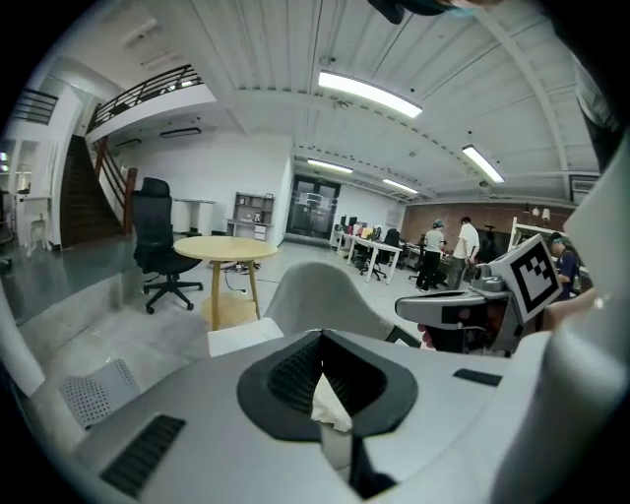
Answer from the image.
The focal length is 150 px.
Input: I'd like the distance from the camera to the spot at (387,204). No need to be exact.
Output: about 5.3 m
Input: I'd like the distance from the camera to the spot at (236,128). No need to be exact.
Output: about 2.6 m
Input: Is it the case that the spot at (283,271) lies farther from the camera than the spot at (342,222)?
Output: no
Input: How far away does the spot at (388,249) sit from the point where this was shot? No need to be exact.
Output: about 2.6 m
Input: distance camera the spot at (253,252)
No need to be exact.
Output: about 0.7 m
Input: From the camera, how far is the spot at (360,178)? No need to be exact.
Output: about 4.5 m
